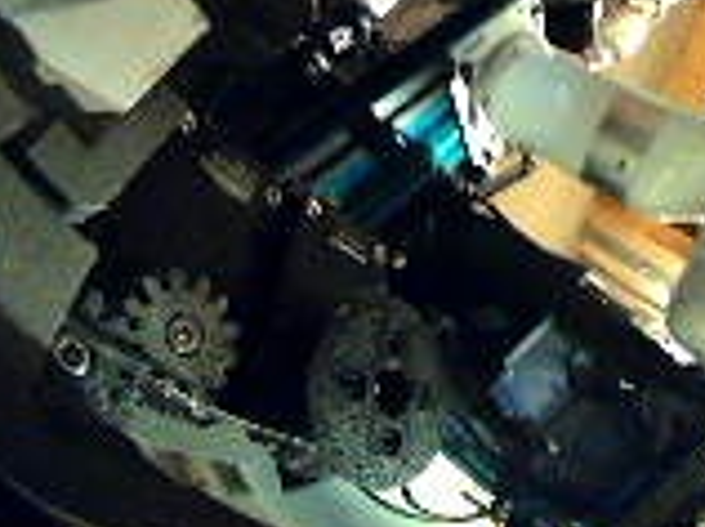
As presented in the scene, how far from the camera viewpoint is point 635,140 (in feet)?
0.63

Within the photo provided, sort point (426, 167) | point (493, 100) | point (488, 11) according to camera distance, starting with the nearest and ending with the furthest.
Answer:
point (488, 11) → point (493, 100) → point (426, 167)

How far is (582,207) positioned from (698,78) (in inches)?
104.70

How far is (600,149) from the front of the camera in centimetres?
21.3

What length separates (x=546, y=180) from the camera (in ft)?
8.09

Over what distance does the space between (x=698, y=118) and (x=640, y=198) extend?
0.247 ft

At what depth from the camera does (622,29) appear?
1.622 ft

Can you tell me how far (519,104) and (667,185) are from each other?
0.456 feet

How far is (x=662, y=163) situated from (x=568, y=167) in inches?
3.11

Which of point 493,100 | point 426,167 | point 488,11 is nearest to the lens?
point 488,11

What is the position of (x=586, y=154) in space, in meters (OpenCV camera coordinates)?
(0.178, -0.062, 0.223)

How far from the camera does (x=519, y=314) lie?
34.0 cm

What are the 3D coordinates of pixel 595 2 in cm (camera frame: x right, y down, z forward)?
(56.1, -49.7, 48.0)

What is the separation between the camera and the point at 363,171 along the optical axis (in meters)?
0.29

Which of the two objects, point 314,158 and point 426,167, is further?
point 426,167

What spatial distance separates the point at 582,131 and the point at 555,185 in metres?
2.89

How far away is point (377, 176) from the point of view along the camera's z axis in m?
0.30

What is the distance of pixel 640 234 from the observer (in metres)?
3.81

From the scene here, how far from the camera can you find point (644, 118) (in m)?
0.18

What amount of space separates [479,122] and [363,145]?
12.4cm

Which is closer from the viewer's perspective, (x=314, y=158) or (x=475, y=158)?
(x=314, y=158)

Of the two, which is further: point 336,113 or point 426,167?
point 426,167

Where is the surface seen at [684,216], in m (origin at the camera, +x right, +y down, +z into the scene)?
(0.234, 0.008, 0.196)
